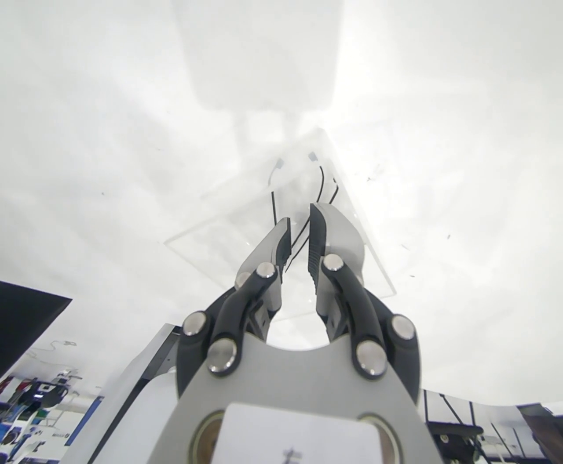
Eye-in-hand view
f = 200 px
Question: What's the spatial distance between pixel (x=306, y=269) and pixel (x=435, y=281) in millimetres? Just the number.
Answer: 109

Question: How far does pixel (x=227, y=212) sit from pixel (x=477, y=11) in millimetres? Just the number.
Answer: 150

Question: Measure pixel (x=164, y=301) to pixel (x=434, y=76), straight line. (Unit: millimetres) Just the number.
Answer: 285

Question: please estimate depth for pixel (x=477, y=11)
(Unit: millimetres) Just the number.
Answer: 72

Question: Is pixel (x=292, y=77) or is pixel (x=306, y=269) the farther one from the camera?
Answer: pixel (x=306, y=269)

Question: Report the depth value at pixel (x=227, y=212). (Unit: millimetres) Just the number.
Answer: 134

